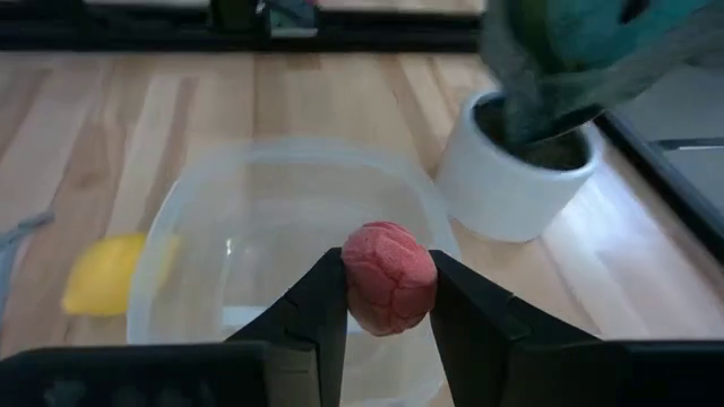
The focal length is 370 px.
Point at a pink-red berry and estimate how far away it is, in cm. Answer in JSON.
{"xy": [389, 277], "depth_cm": 8.6}
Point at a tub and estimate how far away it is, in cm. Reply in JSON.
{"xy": [194, 215], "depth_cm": 22.2}
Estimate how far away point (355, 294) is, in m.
0.09
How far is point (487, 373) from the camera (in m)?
0.07
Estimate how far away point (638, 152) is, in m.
0.35
